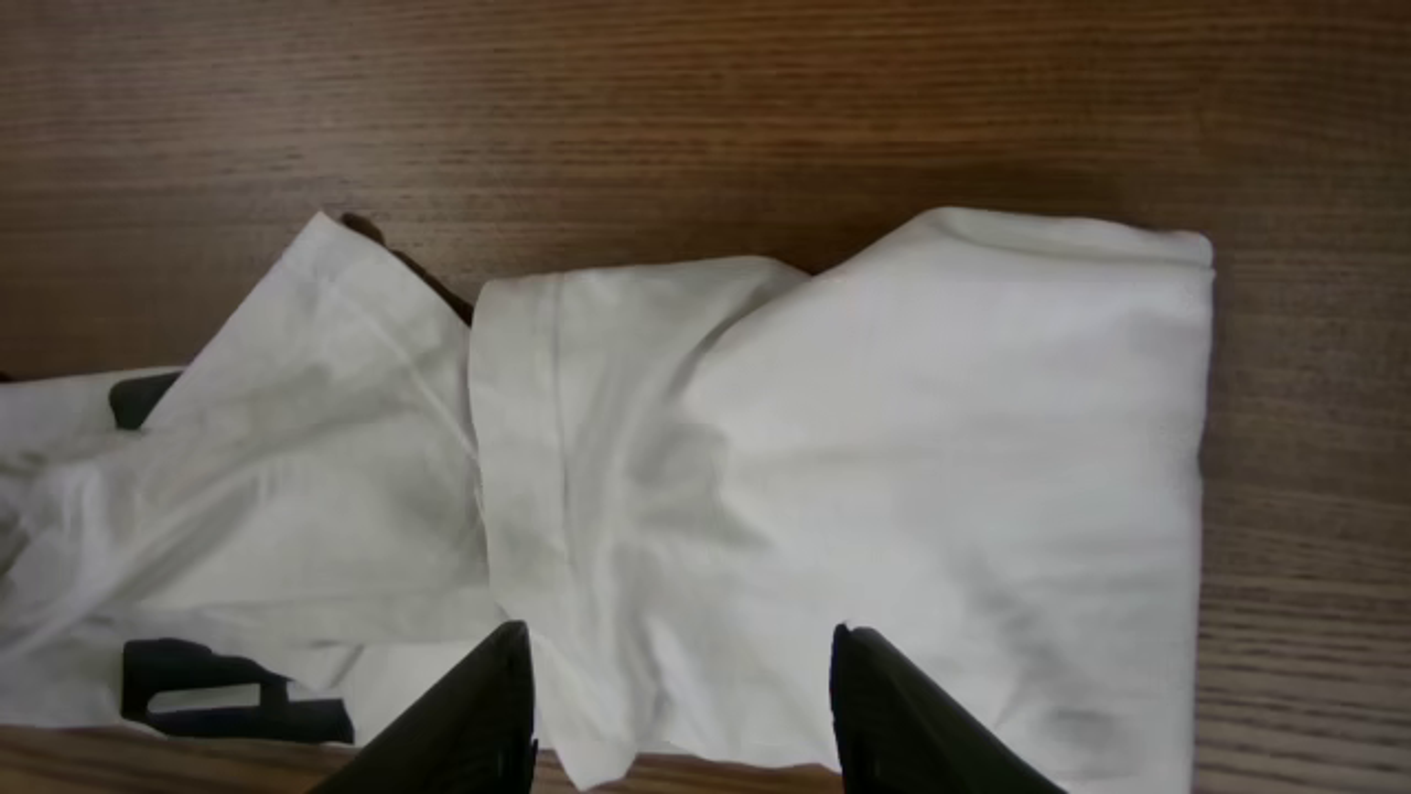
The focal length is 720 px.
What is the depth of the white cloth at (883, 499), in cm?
18.7
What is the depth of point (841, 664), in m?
0.09
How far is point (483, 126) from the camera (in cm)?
22.4
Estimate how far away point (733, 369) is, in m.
0.19
